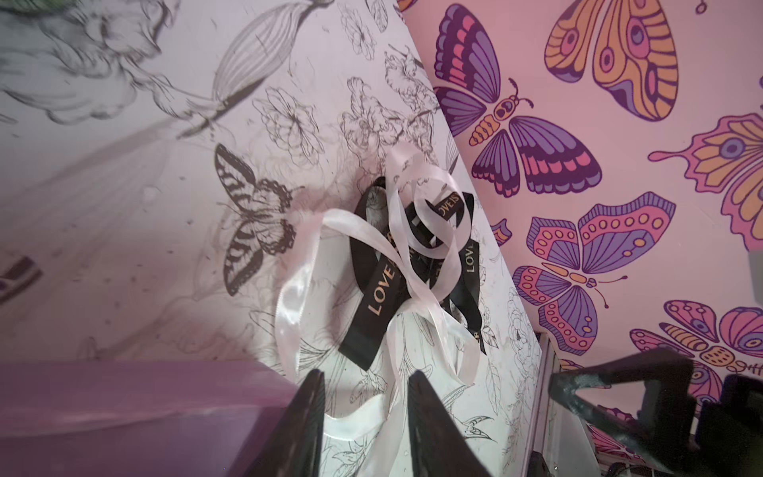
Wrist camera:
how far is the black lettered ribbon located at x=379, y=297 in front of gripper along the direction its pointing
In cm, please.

Approximately 10.2 centimetres.

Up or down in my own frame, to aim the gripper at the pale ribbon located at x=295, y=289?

Down.

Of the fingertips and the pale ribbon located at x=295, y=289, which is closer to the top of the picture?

The pale ribbon located at x=295, y=289.

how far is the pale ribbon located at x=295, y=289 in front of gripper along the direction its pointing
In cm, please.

Approximately 8.4 centimetres.

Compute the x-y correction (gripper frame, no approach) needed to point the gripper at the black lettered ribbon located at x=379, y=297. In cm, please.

Right by 0.8 centimetres; down by 4.6 centimetres.

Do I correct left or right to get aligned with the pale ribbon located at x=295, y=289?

Left.

